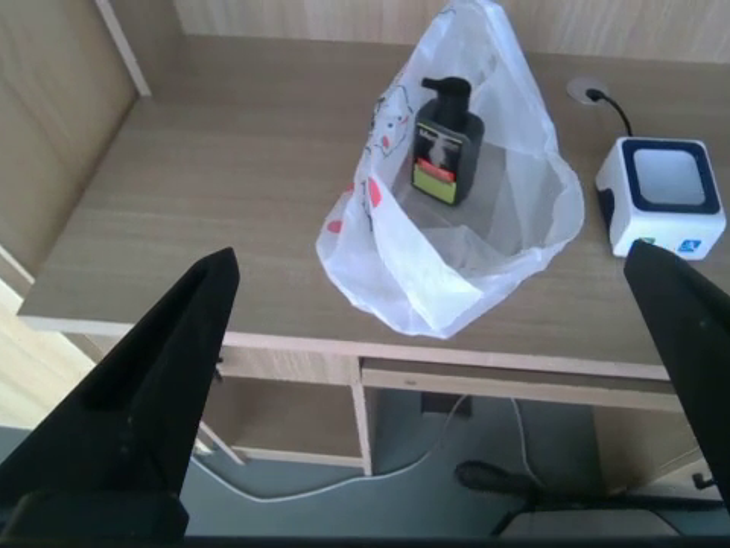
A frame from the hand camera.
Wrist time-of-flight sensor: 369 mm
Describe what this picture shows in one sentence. A dark pump bottle sits in an open white plastic bag on a wooden desk, with a small white device to the right and black gripper fingers at both sides.
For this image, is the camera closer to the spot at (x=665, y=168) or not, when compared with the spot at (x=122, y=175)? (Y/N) Y
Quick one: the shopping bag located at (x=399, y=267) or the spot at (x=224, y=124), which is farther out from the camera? the spot at (x=224, y=124)
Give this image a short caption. Pump bottle in a plastic bag
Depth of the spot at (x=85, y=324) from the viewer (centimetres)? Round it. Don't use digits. forty-eight centimetres
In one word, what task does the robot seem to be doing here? Bagging
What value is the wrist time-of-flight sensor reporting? The wrist time-of-flight sensor reads 369 mm.
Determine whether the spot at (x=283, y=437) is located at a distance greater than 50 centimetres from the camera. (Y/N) Y
